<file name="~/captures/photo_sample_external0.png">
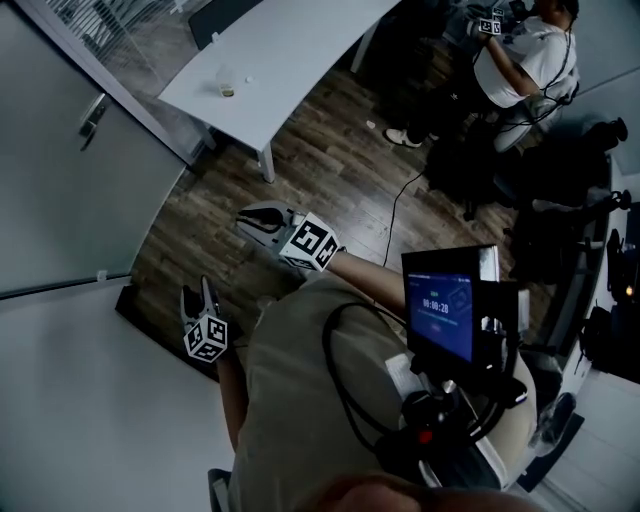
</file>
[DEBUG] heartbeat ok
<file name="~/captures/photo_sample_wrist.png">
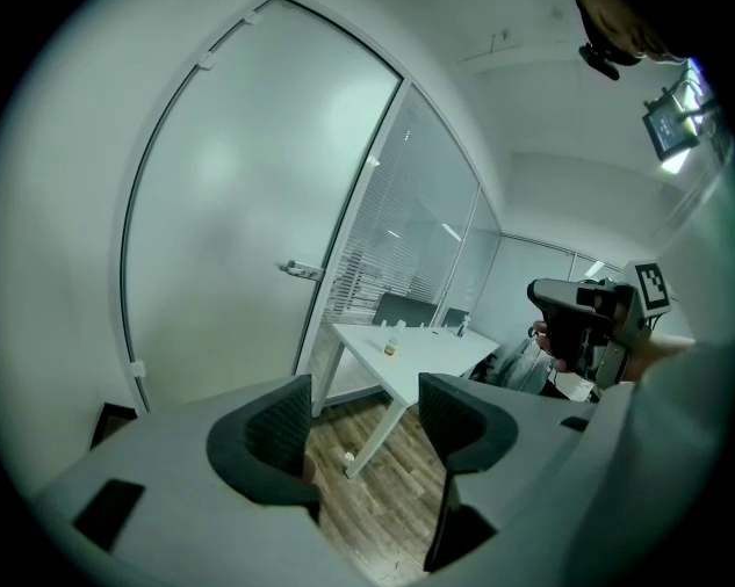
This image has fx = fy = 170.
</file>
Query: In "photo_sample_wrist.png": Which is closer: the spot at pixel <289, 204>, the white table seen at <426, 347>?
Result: The closer one is the spot at pixel <289, 204>.
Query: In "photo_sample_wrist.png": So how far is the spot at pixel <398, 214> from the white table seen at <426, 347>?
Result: Roughly 87.5 cm.
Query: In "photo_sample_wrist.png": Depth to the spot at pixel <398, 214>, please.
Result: About 100.3 cm from the camera.
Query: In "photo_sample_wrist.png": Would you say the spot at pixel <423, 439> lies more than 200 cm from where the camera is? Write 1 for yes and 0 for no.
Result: 0
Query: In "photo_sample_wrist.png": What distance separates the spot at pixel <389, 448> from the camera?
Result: 97.5 cm, roughly.
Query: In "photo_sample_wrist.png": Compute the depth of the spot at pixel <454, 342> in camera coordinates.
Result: Somewhere near 141.4 cm.
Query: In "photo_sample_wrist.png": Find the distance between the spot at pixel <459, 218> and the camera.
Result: The spot at pixel <459, 218> sits about 139.8 cm away.
